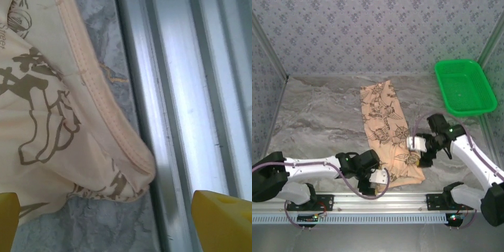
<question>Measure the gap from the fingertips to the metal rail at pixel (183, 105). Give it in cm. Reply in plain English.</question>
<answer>Something like 7.7 centimeters.</answer>
